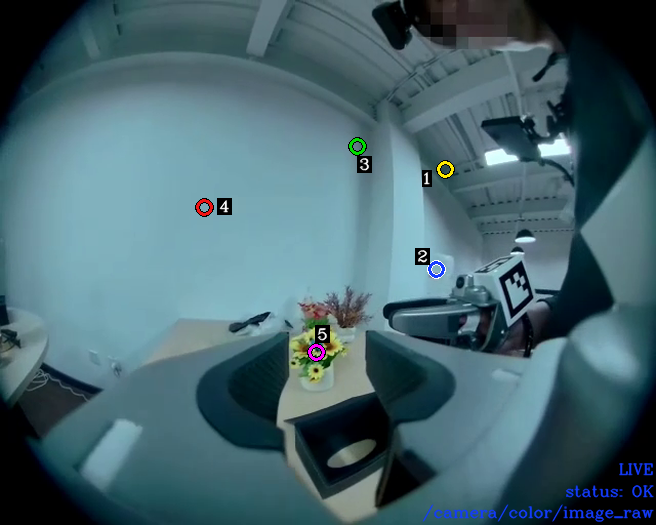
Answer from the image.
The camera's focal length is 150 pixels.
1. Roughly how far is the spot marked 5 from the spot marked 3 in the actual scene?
153.1 centimeters
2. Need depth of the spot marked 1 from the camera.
222.9 centimeters
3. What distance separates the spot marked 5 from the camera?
37.3 centimeters
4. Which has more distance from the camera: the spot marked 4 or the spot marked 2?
the spot marked 2
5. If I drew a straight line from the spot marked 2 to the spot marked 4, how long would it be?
204.9 centimeters
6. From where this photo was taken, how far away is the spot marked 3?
118.2 centimeters
